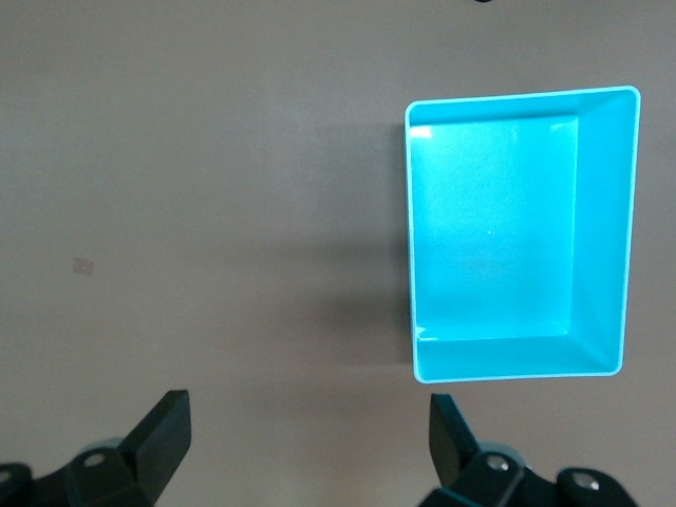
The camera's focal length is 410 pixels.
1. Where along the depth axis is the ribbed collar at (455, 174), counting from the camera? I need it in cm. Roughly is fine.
not found
2. What is the distance between the camera and the blue box at (498, 243)? I need it in cm. Roughly is fine.
55 centimetres
